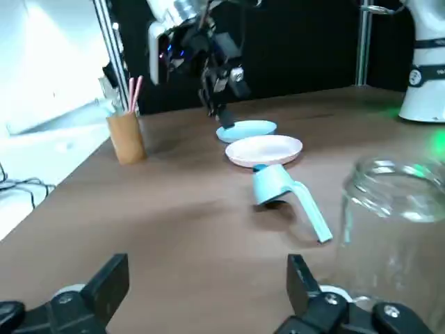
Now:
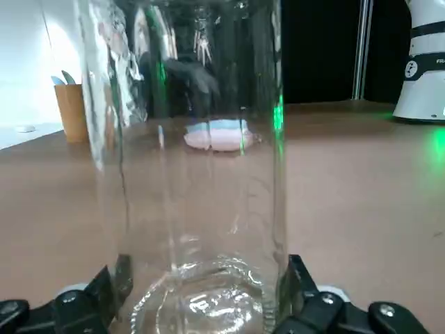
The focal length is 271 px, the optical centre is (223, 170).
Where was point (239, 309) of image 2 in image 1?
hidden
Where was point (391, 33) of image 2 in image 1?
[392, 24]
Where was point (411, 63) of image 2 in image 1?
[415, 72]
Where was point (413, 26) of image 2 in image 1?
[416, 38]
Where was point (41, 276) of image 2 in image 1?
[208, 299]
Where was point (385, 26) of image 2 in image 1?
[386, 15]
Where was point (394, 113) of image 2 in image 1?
[400, 114]
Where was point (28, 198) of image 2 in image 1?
[142, 233]
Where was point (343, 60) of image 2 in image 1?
[346, 48]
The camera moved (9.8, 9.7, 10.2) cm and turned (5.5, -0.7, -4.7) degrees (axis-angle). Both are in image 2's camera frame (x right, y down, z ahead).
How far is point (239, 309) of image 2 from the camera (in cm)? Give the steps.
Match in image 1: hidden, so can't triangulate
Depth ≈ 14.1 cm
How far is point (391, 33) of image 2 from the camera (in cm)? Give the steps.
Match in image 1: (392, 24)
Lens distortion: small
With the camera's turn undone = (392, 24) rotated by (-5.5, 0.7, 4.7) degrees = (399, 69)
Disparity in y = 69 - 33 = 36 px
Pixels from centre = 69 - 170 = -101 px
Depth = (focal length × move down - pixels from centre × move ahead) / disparity = (271 × 9.7 - (-101) × 10.2) / 36 = (2628.7 - (-1030.2)) / 36 = 3658.9 / 36 = 101.6 cm
